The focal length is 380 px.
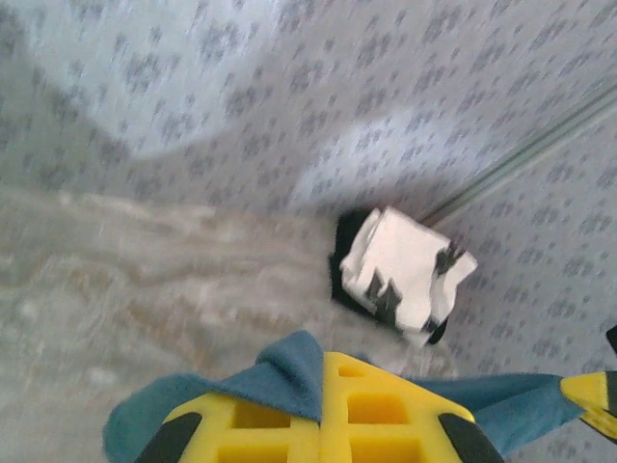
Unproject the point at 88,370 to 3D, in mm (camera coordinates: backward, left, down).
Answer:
(-425, 255, 157)

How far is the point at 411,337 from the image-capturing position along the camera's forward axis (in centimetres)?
72.0

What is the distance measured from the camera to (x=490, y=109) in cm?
63.5

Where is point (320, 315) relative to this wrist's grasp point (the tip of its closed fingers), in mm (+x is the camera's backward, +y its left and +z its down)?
(-575, -12, 113)

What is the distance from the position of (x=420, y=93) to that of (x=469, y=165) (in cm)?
30.0

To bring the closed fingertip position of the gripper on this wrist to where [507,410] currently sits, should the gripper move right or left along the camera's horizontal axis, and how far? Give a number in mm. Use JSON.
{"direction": "right", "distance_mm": 194}

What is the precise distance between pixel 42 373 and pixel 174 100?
1.091 feet

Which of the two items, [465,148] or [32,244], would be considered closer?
[32,244]

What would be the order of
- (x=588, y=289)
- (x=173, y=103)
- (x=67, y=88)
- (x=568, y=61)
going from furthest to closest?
(x=588, y=289), (x=568, y=61), (x=173, y=103), (x=67, y=88)

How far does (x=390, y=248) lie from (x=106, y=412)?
0.510 m

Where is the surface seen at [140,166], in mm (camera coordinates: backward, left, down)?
(-514, 236, -90)

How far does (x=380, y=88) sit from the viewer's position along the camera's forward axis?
51.8 centimetres

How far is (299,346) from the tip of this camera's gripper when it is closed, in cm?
1.0

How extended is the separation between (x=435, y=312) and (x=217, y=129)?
0.517 metres

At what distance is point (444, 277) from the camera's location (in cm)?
76.0

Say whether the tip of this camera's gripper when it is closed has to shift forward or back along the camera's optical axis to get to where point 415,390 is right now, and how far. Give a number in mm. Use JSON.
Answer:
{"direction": "back", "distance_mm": 22}

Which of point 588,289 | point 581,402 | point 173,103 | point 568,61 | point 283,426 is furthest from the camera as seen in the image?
point 588,289

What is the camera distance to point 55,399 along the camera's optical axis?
395 millimetres

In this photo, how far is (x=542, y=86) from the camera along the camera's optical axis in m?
0.619

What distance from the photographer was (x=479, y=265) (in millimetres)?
857

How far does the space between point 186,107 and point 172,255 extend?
0.221 meters

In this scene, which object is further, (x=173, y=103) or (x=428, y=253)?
(x=428, y=253)

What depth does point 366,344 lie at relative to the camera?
69.6 cm

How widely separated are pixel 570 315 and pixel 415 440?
0.818 meters

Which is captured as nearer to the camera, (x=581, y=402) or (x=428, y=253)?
(x=581, y=402)

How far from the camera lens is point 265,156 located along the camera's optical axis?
575mm

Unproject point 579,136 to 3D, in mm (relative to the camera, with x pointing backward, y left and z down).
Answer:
(-715, -510, -183)
